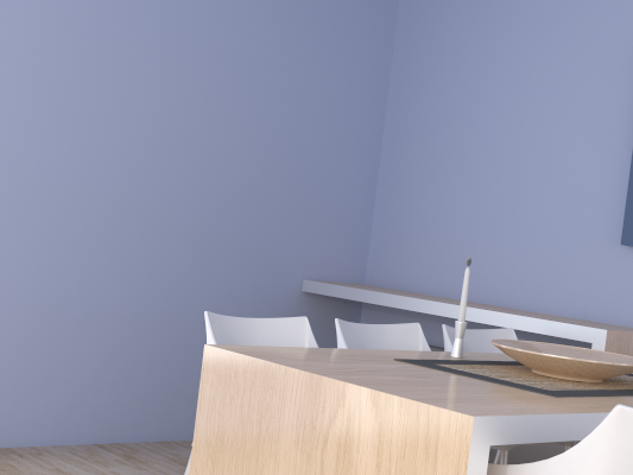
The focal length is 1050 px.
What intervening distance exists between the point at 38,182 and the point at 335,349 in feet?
5.93

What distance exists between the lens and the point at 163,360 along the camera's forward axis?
5.02m

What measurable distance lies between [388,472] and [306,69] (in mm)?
3328

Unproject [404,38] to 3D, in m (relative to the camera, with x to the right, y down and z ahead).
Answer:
(0.48, -1.09, 5.84)

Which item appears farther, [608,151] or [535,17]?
[535,17]

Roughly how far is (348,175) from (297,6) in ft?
3.10

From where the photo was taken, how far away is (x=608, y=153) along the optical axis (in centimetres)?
483

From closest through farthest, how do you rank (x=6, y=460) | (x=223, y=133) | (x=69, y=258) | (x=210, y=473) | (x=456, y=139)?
1. (x=210, y=473)
2. (x=6, y=460)
3. (x=69, y=258)
4. (x=223, y=133)
5. (x=456, y=139)

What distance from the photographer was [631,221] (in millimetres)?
4633

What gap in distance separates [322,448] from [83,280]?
2328 mm

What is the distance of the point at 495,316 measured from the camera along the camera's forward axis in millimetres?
4633

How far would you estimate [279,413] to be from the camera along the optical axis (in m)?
2.78

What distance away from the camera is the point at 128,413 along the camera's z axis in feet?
16.1

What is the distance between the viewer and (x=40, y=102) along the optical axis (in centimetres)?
449

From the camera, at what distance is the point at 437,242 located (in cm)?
553

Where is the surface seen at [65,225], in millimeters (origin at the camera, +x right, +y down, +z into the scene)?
(-1109, -55, 4610)

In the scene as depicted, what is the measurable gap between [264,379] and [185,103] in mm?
2425

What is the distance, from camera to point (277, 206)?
5416mm

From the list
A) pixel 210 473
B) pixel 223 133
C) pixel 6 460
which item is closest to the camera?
pixel 210 473

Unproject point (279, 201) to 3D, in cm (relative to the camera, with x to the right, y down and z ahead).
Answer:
(-19, -19, 542)

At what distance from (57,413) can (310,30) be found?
2326mm

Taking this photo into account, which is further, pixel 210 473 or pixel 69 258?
pixel 69 258

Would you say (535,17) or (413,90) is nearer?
(535,17)
